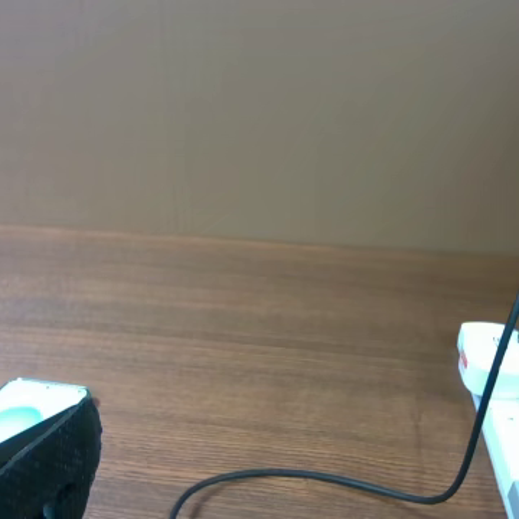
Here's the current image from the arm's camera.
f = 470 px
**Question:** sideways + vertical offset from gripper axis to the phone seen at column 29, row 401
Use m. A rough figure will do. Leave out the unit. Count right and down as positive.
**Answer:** [-0.22, 0.16]

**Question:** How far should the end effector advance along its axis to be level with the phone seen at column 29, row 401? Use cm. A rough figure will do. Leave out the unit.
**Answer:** 19

